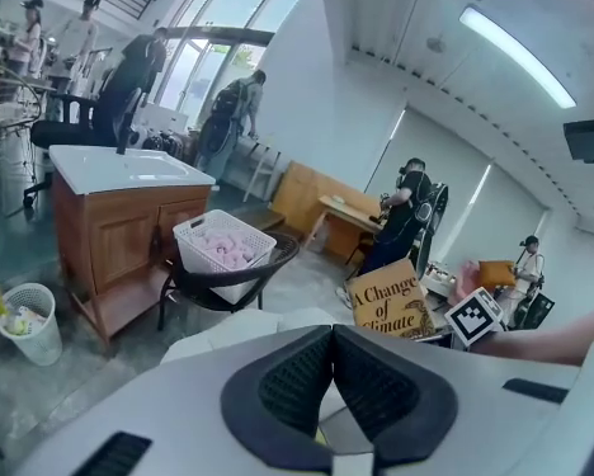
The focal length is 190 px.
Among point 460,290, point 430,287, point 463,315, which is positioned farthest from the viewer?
point 430,287

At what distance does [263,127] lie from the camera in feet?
9.931

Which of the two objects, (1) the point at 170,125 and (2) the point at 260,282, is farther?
(1) the point at 170,125

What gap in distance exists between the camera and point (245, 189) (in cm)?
314.0

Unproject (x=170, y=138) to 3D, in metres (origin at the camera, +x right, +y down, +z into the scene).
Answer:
(-1.745, -1.298, 2.272)

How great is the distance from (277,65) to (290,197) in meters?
2.418

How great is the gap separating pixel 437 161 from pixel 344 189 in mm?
1740

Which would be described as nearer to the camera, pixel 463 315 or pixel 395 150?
pixel 463 315

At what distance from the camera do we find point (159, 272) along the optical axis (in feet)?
3.929

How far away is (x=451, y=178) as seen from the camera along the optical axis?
8.586ft

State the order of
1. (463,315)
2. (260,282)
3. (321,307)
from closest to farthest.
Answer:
1. (463,315)
2. (260,282)
3. (321,307)

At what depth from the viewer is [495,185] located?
236.8cm

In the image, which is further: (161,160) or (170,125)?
(170,125)

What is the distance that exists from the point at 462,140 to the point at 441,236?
71.59 inches

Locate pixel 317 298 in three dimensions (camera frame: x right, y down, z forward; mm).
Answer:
(199, 612, 1880)

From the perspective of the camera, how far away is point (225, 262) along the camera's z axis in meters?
0.843

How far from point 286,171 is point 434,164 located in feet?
8.347

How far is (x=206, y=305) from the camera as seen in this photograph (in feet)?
2.708

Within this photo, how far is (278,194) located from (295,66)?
7.531 ft

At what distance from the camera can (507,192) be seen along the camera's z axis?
2.306m

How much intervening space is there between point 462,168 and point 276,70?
12.291ft

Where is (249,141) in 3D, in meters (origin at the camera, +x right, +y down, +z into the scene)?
(-0.793, -1.524, 2.900)

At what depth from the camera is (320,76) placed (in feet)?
8.651
